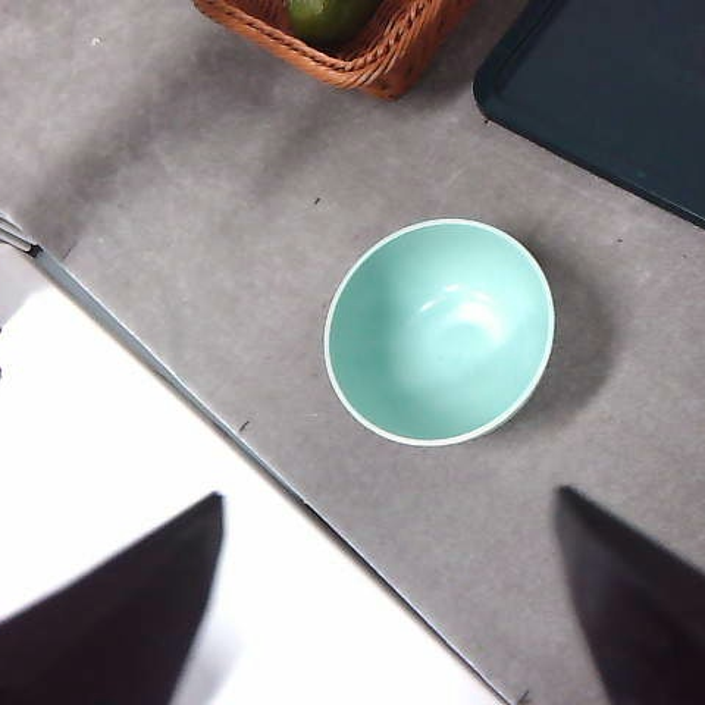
Prompt: how far sideways is the bowl near x=439, y=331 from the tool tip
Response: Right by 0.031 meters.

Prompt: How far from the camera would you say the bowl near x=439, y=331 is?
Response: 0.391 meters.

